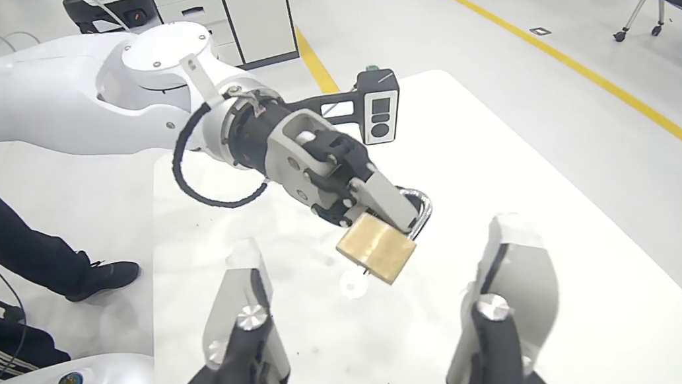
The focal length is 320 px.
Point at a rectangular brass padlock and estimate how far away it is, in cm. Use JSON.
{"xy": [370, 242], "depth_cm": 21.9}
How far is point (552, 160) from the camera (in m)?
1.47
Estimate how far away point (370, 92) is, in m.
0.28
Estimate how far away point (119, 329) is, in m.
1.12
